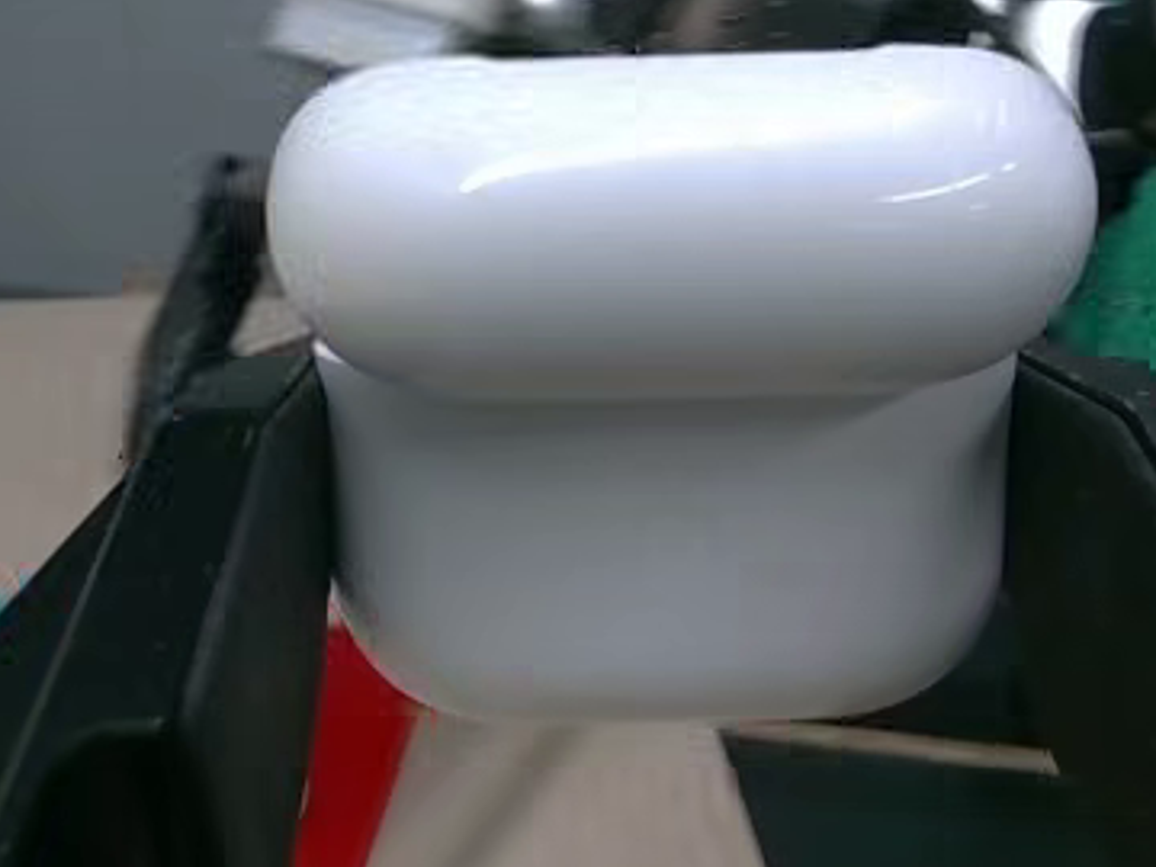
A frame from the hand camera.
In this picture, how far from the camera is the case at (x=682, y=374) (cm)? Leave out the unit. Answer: 8.0
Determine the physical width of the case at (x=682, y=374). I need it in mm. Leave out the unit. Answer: 48
